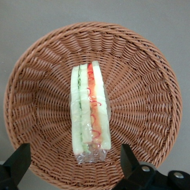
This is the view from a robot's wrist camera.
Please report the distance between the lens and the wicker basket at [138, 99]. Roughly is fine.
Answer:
around 29 cm
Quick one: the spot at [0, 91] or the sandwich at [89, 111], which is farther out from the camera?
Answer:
the spot at [0, 91]
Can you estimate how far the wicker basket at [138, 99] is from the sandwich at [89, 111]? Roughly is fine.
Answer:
around 13 cm
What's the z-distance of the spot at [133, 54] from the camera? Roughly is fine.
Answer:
around 26 cm
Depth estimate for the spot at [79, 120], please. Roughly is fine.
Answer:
around 19 cm
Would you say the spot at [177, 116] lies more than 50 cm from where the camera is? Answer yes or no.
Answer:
no
